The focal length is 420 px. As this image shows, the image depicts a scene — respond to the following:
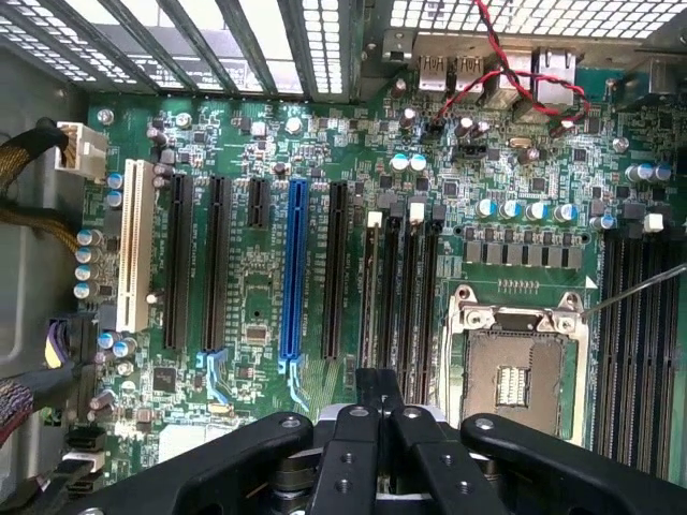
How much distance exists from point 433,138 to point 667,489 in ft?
0.573

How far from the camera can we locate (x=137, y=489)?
0.076m

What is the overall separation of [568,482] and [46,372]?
17.8cm

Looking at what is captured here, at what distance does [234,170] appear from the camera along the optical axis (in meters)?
0.222

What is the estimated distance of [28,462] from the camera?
210mm

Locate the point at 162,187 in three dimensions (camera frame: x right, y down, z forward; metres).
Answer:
(-0.092, -0.038, 0.215)

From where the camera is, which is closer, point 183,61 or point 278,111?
point 183,61

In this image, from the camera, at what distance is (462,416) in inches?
8.61

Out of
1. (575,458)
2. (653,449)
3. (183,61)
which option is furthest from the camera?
(653,449)

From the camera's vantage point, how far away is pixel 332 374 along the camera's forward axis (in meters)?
0.221

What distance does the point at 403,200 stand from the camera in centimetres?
22.1

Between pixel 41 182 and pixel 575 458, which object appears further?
pixel 41 182

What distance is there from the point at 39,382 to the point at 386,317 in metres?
0.150

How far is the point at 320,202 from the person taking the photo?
22.2 cm

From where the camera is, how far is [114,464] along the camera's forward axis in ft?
0.731

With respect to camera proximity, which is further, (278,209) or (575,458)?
(278,209)

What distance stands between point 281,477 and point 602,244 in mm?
202

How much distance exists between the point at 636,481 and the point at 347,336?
15.1cm

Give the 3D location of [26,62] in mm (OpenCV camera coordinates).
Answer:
(-142, -90, 188)

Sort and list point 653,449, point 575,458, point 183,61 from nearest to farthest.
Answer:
point 575,458 < point 183,61 < point 653,449

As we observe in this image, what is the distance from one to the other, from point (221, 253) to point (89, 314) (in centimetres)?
7.5

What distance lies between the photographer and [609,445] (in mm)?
217

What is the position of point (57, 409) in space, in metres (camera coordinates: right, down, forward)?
(-0.131, 0.067, 0.191)
